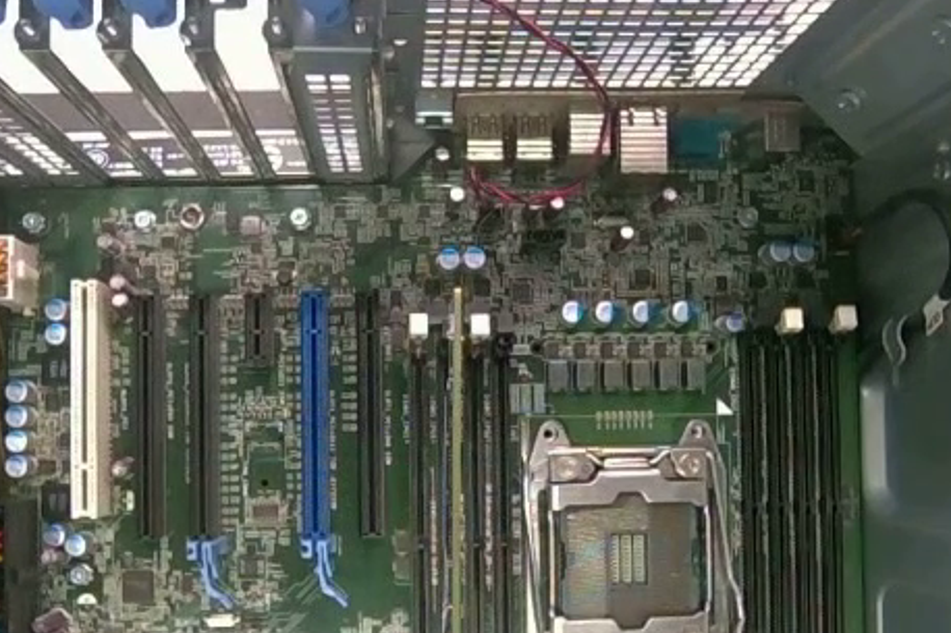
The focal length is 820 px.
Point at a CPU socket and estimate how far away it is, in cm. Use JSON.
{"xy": [632, 584], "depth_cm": 30.5}
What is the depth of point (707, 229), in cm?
31.3
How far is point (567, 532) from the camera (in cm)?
30.6
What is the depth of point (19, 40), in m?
0.201
